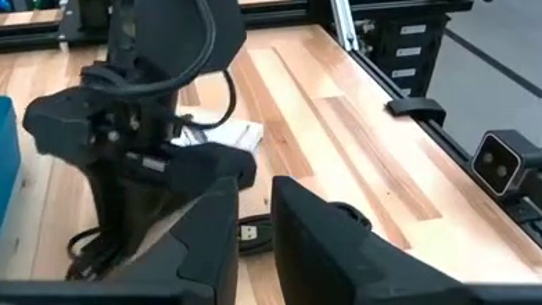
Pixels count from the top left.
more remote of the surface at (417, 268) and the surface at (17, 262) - The surface at (17, 262)
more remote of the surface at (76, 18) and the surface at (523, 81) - The surface at (523, 81)
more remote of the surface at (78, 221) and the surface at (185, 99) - The surface at (185, 99)
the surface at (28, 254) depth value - 348 mm
